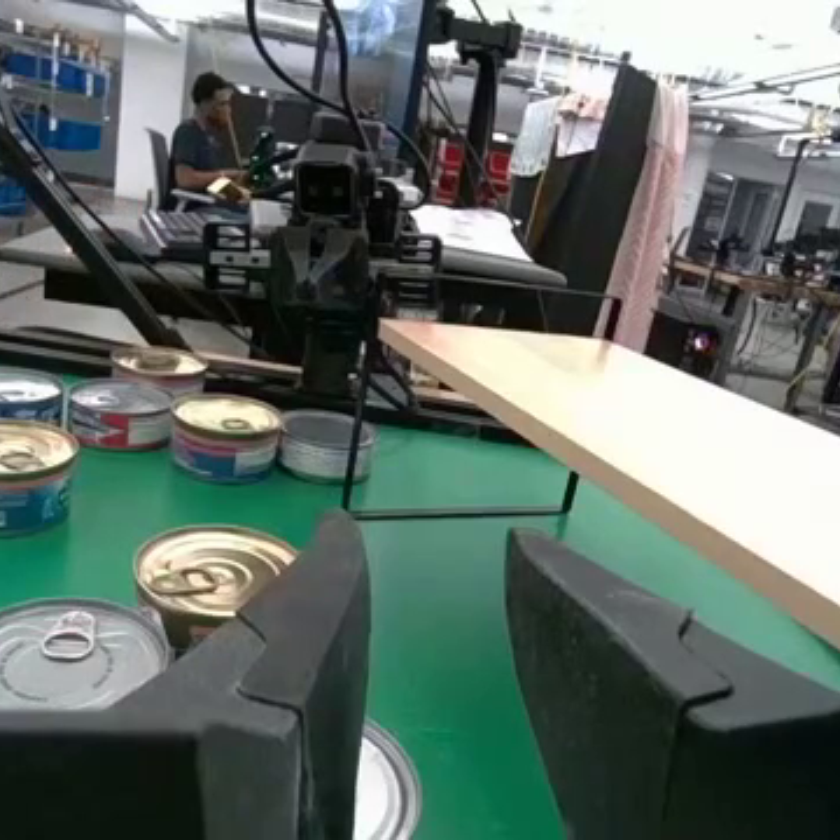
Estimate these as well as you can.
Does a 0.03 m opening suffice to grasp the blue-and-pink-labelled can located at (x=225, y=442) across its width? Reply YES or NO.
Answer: NO.
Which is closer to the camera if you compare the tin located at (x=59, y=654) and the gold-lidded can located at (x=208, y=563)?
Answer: The tin.
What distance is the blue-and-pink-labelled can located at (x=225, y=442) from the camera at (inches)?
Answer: About 22.3 in.
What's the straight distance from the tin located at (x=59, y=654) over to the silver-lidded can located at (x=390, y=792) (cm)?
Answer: About 14.6 cm.
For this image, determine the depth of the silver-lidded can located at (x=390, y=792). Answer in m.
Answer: About 0.264 m.
